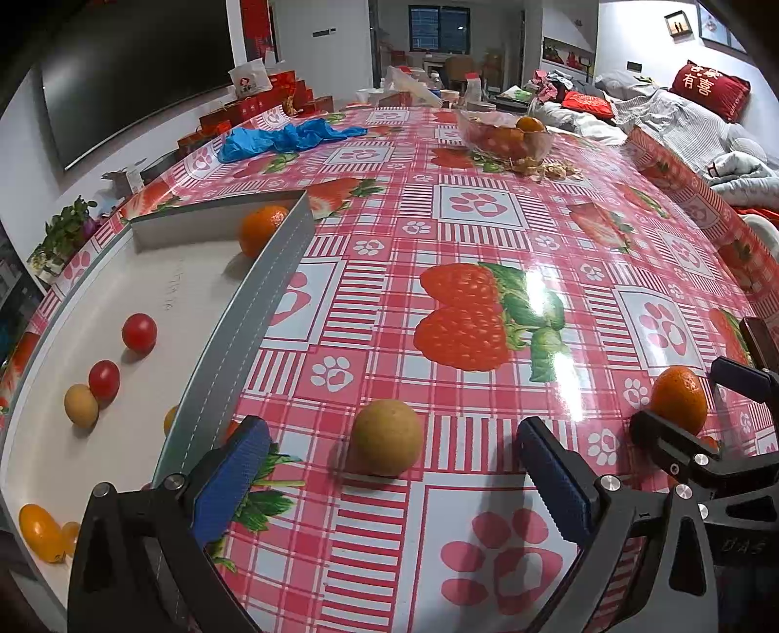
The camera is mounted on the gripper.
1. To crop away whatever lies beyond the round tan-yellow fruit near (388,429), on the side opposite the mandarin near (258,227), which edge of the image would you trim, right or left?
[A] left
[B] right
[B]
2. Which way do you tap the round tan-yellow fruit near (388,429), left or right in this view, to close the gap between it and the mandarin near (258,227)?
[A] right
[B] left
[B]
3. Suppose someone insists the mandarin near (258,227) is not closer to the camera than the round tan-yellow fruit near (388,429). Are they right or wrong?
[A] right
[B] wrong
[A]
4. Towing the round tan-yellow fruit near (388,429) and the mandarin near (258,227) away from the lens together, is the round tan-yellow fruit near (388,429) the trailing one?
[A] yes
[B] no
[A]
